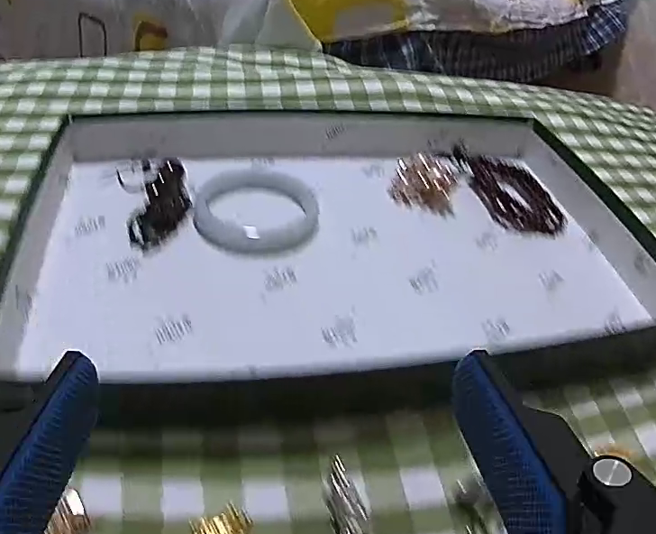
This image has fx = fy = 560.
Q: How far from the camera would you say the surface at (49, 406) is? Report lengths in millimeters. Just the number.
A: 92
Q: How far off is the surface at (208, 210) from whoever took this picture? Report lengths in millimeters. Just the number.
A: 291
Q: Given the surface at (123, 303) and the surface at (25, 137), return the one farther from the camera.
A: surface at (25, 137)
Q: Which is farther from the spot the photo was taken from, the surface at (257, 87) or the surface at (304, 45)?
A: surface at (304, 45)
